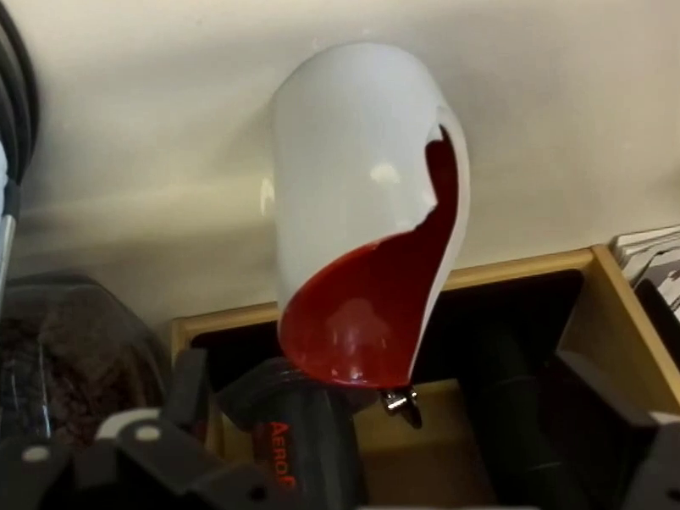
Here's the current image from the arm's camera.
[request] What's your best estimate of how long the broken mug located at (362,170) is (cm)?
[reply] 13.2 centimetres
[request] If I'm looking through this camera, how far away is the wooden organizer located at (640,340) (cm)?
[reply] 32.1 centimetres
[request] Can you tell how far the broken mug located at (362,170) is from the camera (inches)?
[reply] 7.6 inches
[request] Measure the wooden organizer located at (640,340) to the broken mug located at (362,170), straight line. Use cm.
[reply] 21.7 centimetres
